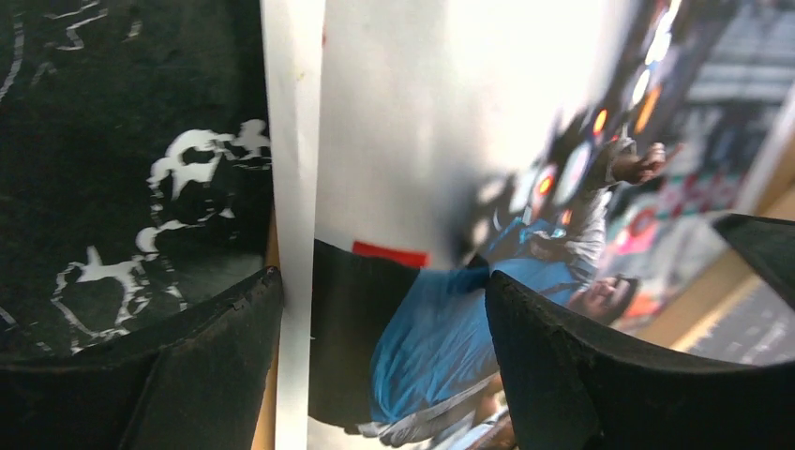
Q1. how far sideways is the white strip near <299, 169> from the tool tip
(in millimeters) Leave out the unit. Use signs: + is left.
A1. 28

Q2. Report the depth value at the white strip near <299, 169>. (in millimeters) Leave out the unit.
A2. 136

